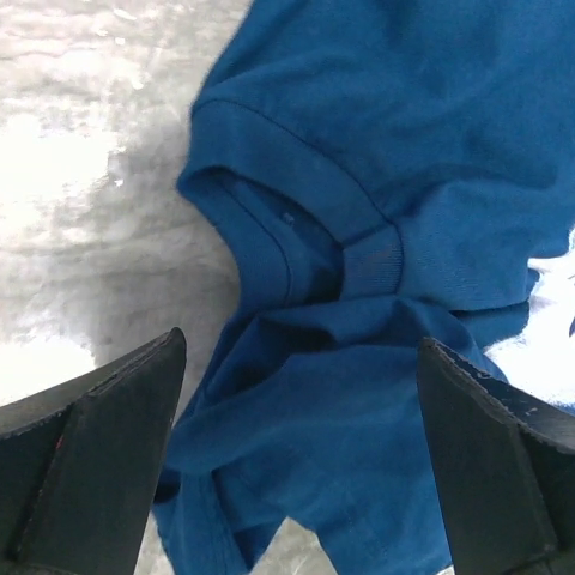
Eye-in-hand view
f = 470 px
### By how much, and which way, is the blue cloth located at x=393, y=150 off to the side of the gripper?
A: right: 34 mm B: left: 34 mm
A: right: 34 mm

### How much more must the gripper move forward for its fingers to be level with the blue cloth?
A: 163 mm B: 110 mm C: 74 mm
C: 74 mm

